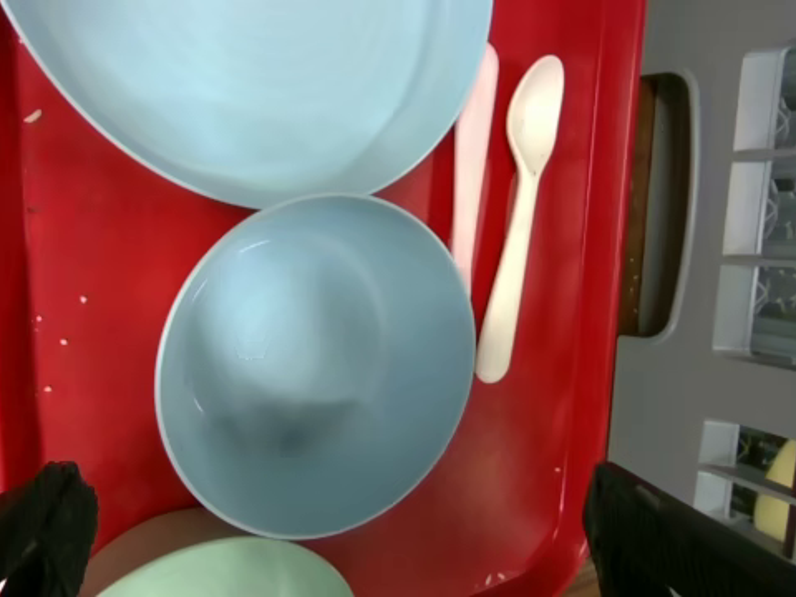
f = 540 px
Distance the end effector must still advance to draw level with the small blue bowl at 319,340, in cm?

12.1 cm ahead.

Sighting down the gripper, is the spoon at 533,115 within 4.4 cm of that line? Return a boolean.

False

How far is the spoon at 533,115 beyond where the jaws currently end, along the gripper axis, in cm?

About 19.8 cm, forward only.

